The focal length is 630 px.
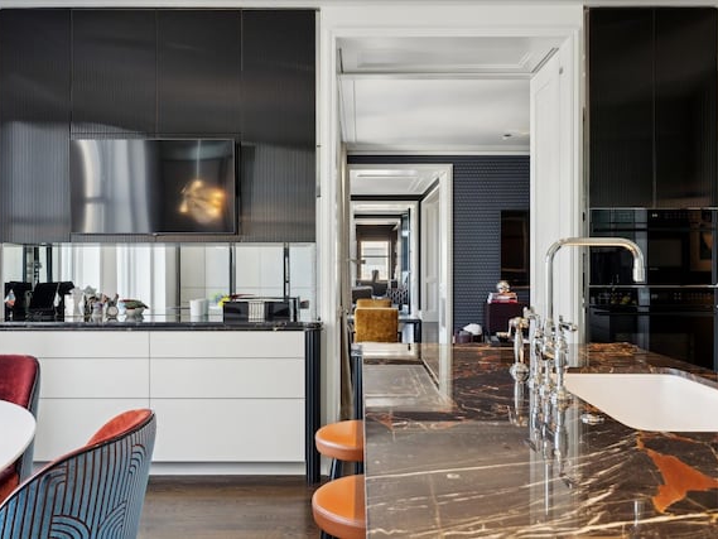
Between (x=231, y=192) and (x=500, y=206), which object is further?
(x=500, y=206)

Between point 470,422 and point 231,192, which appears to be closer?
point 470,422

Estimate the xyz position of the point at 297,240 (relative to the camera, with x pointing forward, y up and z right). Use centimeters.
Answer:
(371, 17, -37)

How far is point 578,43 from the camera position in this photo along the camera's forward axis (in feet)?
11.9

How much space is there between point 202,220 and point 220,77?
0.85m

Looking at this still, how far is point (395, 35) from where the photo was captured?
143 inches

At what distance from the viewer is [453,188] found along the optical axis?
7566mm

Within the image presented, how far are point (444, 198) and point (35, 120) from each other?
498cm

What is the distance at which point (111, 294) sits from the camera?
12.9 ft

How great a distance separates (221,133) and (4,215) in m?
1.36

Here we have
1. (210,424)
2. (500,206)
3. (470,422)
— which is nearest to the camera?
(470,422)

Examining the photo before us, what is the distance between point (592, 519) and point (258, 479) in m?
2.96

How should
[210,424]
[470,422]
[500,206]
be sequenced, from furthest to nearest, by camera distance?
1. [500,206]
2. [210,424]
3. [470,422]

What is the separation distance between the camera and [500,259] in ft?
24.9

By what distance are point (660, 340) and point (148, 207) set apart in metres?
3.08

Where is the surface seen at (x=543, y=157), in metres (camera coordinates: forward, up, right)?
(3.98, 0.71, 1.17)

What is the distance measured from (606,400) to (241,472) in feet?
7.59

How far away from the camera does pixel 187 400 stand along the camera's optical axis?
3.39 meters

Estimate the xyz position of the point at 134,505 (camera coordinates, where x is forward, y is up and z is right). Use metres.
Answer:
(1.27, -0.48, -0.46)

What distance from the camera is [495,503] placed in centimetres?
76

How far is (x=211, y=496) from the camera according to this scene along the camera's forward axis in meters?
3.17

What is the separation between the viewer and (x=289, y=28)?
3.69 metres

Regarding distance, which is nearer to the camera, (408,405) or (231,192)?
(408,405)
